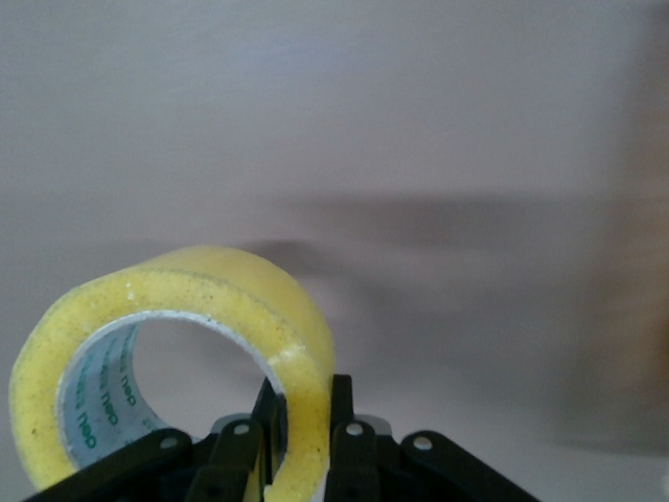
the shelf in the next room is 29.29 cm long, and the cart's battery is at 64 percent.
Prompt: What's the depth to the tape at (303, 356) (millimetres)? Digits only.
Response: 128

Prompt: Work out how far the spot at pixel (623, 119) is from the camera's viewpoint. In millimetres, please. Digits only.
Response: 222

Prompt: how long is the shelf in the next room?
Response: 29.29 cm

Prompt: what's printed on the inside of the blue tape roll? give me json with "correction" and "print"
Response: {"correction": "the tape roll is yellow, not blue", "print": "green lettering repeated on a whitish inner core"}

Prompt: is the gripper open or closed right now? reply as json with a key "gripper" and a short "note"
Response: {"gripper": "closed on an object", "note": "the black fingers are pinching the wall of a yellow tape roll, so they're not fully shut"}

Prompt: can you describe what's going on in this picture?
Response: a black two-finger gripper is holding a roll of yellowish tape by its edge, with green lettering on the inside of the core. behind it is a plain, blurry greyish surface with soft shadows, and there's a brownish blur along the right side.

Prompt: What's the z-distance of the spot at pixel (374, 224) from the camera (millimetres)? Digits only.
Response: 246

